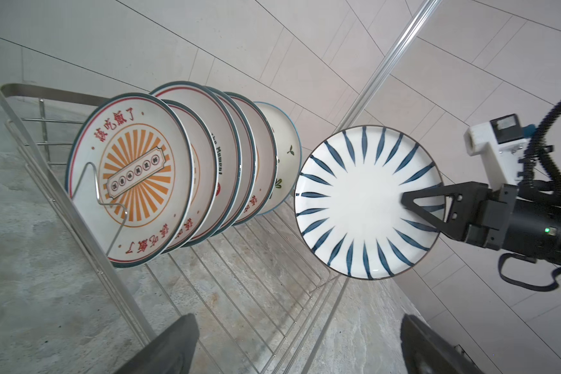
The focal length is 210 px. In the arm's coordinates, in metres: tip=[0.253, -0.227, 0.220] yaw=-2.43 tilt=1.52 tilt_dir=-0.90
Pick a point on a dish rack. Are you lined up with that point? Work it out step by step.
Dish rack: pixel (262, 295)
Going straight down, the gripper lands: below the picture
Error right in the picture ≈ 0.067 m
Error up in the picture ≈ 0.181 m
Picture right, in the arm's axes = (cos(yaw), sin(yaw)) = (cos(-2.43), sin(-2.43)) = (-0.757, -0.653)
Picture up, in the arm's axes = (-sin(yaw), cos(yaw)) = (0.653, -0.757)
Move = error right × picture right + error up × picture up = 0.067 × (-0.757, -0.653) + 0.181 × (0.653, -0.757) = (0.067, -0.181) m
Target = tip + move = (0.253, -0.227) + (0.067, -0.181) = (0.320, -0.408) m
Distance to move = √(0.067² + (-0.181)²) = 0.193 m
Lined up (within 0.02 m)? 0.193 ≥ 0.02, so no
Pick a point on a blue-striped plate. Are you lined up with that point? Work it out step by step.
Blue-striped plate: pixel (367, 237)
Going straight down, the gripper lands: below the picture
Error right in the picture ≈ 0.145 m
Error up in the picture ≈ 0.187 m
Picture right, in the arm's axes = (cos(yaw), sin(yaw)) = (cos(-2.43), sin(-2.43)) = (-0.757, -0.653)
Picture up, in the arm's axes = (-sin(yaw), cos(yaw)) = (0.653, -0.757)
Move = error right × picture right + error up × picture up = 0.145 × (-0.757, -0.653) + 0.187 × (0.653, -0.757) = (0.012, -0.236) m
Target = tip + move = (0.253, -0.227) + (0.012, -0.236) = (0.265, -0.463) m
Distance to move = √(0.012² + (-0.236)²) = 0.236 m
Lined up (within 0.02 m)? 0.236 ≥ 0.02, so no
